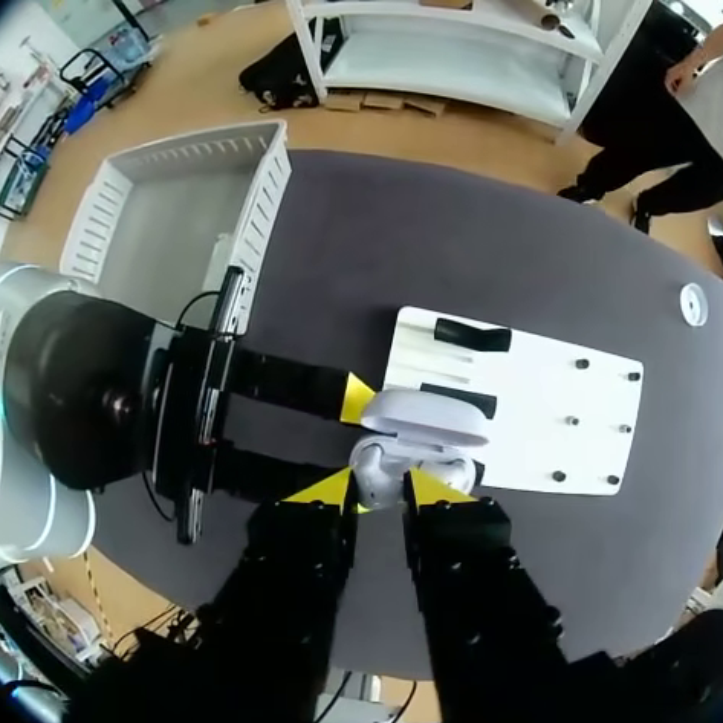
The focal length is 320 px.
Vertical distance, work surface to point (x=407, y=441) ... 0.202m
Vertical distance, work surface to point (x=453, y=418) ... 0.204m
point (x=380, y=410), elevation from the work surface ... 0.204m
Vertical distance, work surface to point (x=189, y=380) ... 0.200m
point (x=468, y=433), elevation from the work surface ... 0.205m
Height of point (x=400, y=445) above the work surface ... 0.202m
